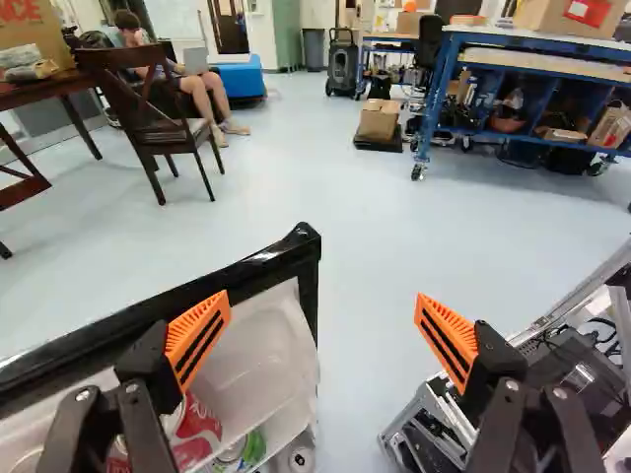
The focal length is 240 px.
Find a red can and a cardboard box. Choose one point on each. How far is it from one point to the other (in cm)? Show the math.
Red can: pixel (191, 429), depth ≈ 19.2 cm
Cardboard box: pixel (380, 113), depth ≈ 235.7 cm
Gap across the image ≈ 162.6 cm
Depth gap = 235.7 − 19.2 = 216.5 cm
Total distance = √(gap across the image² + depth gap²) = √(162.6² + 216.5²) = 270.8 cm
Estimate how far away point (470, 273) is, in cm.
123.7
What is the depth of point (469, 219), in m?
1.59
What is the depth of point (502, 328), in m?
1.01
